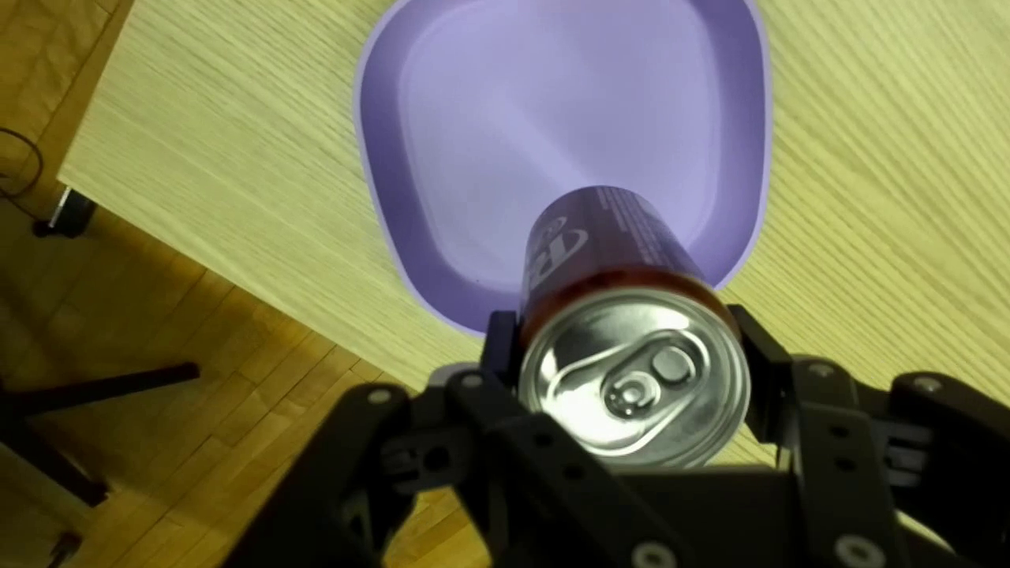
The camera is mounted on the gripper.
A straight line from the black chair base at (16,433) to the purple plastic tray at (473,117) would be 1379 millimetres long.
